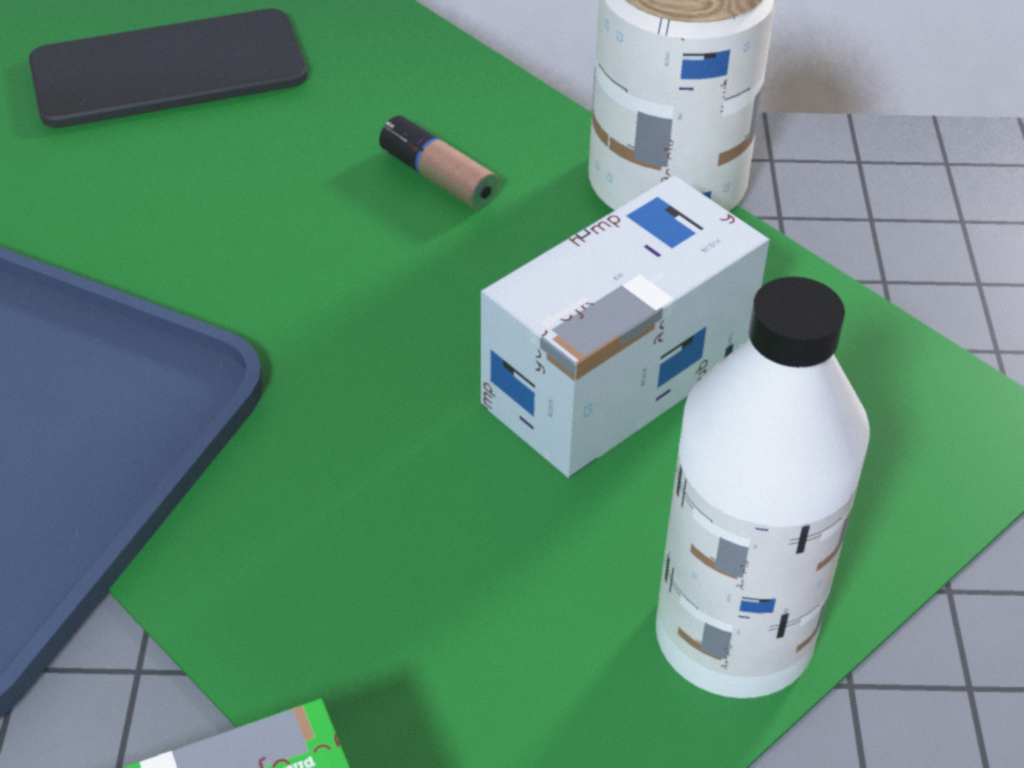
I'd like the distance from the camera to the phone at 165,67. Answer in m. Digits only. 0.910
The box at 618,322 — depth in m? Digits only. 0.680
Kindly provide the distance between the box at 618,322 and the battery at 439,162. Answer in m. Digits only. 0.200
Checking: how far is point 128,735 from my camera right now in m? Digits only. 0.627
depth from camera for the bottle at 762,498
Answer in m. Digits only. 0.550
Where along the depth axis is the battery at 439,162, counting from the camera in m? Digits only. 0.839
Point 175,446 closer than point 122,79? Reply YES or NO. YES
